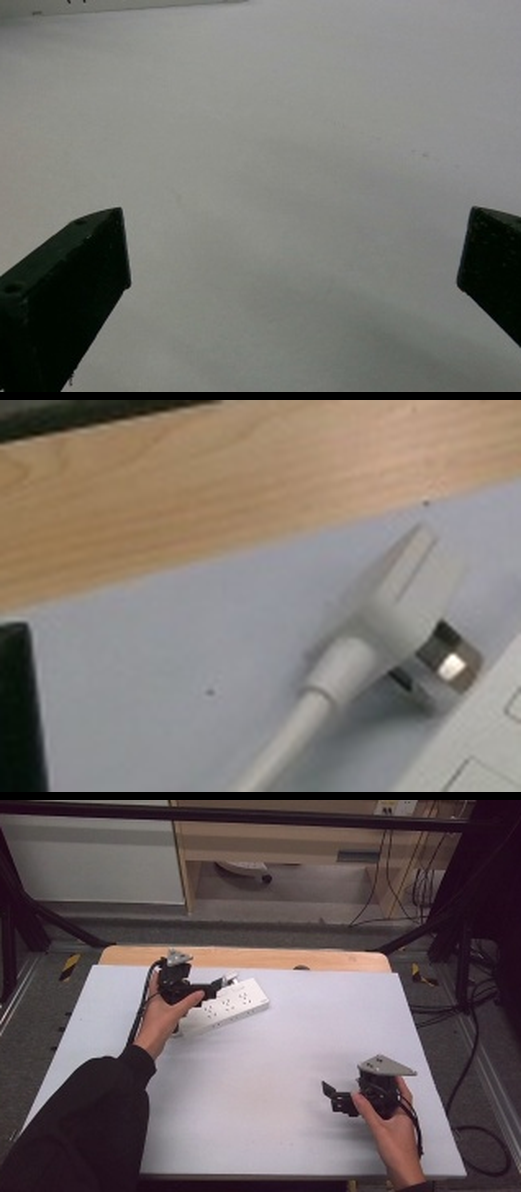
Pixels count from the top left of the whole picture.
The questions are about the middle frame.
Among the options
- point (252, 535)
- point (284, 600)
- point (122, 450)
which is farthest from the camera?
point (122, 450)

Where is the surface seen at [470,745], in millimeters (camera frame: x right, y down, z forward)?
(44, 31, 179)

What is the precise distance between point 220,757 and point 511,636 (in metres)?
0.087

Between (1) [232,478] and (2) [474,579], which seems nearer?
(2) [474,579]

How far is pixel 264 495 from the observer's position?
0.303m

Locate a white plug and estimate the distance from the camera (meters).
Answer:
[401,608], 0.192 meters

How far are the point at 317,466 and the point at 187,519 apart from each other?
0.176ft

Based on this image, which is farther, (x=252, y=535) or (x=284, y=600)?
(x=252, y=535)

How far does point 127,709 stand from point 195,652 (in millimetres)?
24

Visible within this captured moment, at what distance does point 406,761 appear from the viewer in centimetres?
20.5

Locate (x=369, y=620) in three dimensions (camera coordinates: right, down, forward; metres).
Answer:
(0.025, 0.005, 0.193)

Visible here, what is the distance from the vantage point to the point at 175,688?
217 mm

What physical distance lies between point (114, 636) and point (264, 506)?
90 millimetres

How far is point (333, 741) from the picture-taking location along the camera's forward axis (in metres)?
0.209

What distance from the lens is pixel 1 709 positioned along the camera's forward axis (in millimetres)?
89

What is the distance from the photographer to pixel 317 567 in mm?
248

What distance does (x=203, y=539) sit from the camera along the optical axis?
0.287 m

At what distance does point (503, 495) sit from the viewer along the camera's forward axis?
0.274 m
